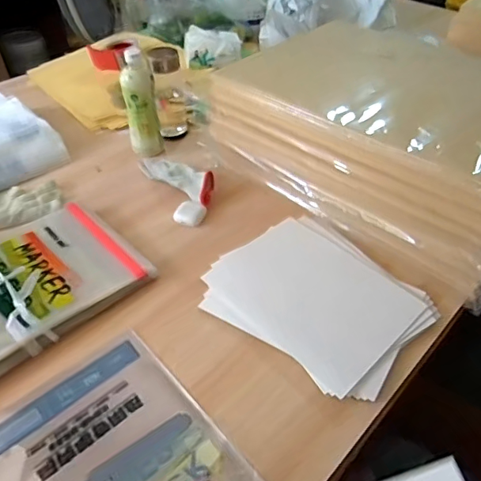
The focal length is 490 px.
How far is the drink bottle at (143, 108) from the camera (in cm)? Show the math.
Endpoints: (130, 46), (151, 157)
Actual size ≈ 21.9 cm
Apparent size = √((151 − 130)² + (157 − 46)²) = 113 px
Distance = focal length × actual size / apparent size = 490 × 21.9 / 113 = 95.0 cm
